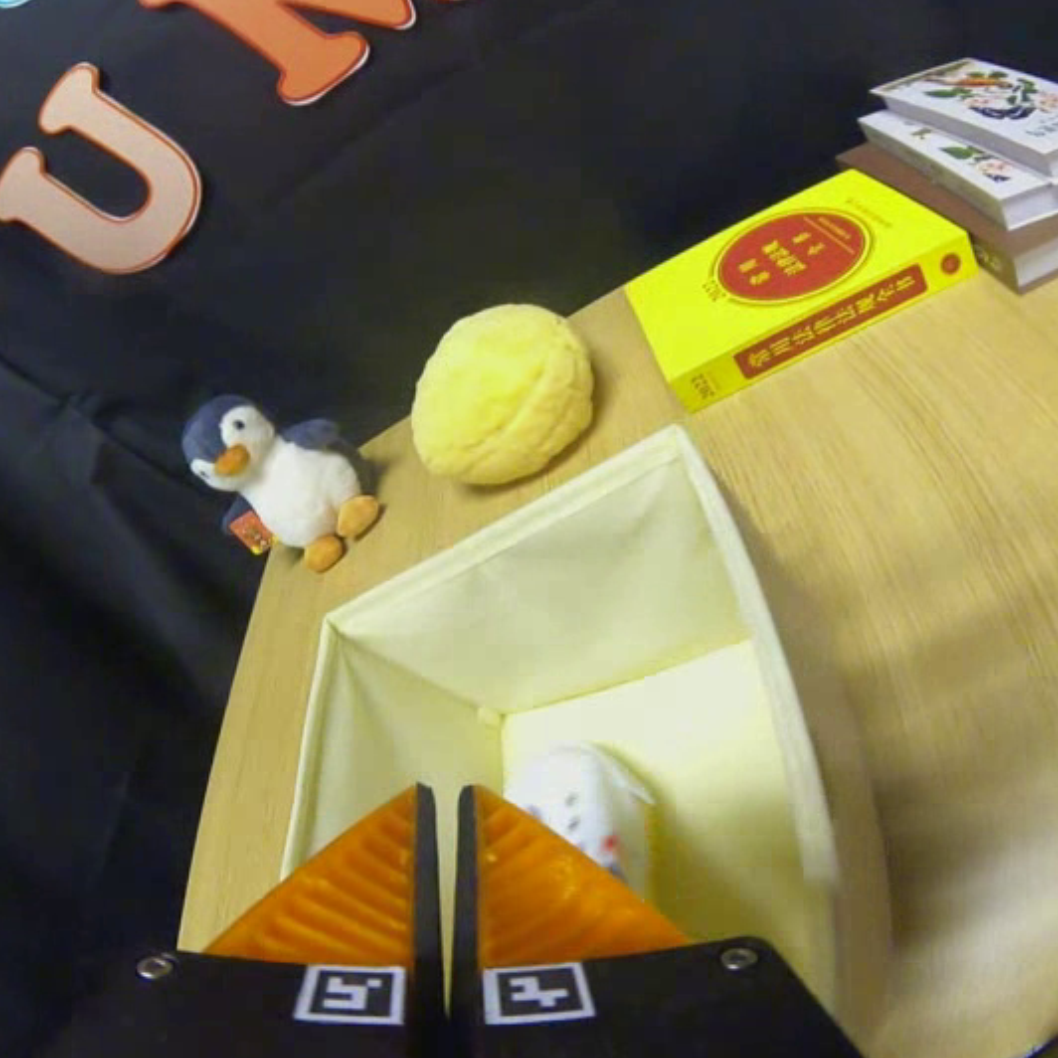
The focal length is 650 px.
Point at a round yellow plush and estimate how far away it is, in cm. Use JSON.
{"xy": [506, 374], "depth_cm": 47.8}
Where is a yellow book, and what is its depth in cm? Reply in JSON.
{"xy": [832, 259], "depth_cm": 39.3}
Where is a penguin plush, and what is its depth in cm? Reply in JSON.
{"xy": [293, 474], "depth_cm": 63.9}
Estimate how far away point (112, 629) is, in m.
0.923
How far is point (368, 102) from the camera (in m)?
0.543
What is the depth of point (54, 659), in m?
0.834
